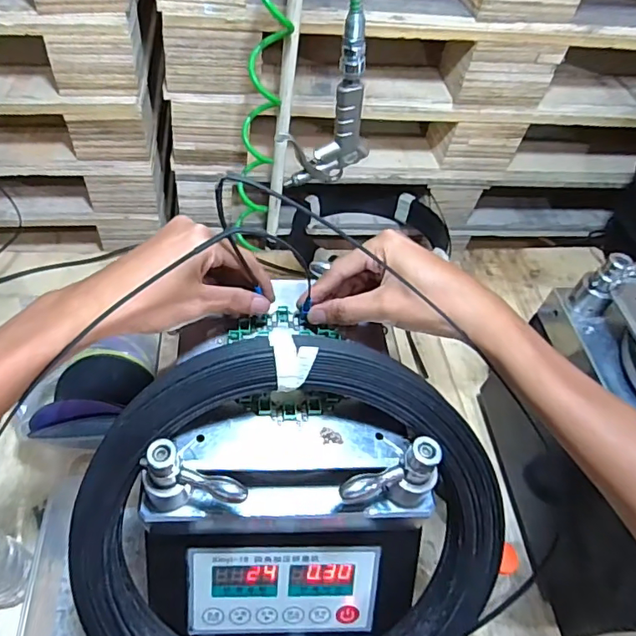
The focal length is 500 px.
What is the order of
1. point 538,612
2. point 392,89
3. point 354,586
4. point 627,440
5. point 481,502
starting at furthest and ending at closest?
point 392,89
point 538,612
point 354,586
point 481,502
point 627,440

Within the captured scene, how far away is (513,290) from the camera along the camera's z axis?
33.95 inches

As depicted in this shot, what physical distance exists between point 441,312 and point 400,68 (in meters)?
0.69

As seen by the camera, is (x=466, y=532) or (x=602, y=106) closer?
(x=466, y=532)

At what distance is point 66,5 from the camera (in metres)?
0.60

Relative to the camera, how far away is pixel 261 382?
0.34 meters

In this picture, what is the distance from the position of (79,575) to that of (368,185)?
74.4cm

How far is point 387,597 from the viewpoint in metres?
0.44

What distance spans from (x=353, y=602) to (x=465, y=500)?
0.444ft

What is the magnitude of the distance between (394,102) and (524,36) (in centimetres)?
19.3

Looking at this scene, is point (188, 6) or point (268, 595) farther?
point (188, 6)

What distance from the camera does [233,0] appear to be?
2.037 ft

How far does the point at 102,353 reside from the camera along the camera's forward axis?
22.38 inches

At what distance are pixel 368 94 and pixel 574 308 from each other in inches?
18.16

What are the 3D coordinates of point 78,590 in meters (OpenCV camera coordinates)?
(-0.173, 0.194, 0.355)

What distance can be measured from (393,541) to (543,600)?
267mm

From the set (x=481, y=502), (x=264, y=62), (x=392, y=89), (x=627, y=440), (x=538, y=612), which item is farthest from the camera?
(x=392, y=89)

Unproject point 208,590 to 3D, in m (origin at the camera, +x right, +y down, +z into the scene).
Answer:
(-0.090, 0.218, 0.413)

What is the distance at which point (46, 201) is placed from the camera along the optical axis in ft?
2.95

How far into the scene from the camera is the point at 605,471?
13.09 inches

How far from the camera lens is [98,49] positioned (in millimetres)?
657

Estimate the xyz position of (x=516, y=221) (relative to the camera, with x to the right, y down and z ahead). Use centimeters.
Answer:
(38.6, -19.4, 103.2)

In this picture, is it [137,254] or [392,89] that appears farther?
[392,89]
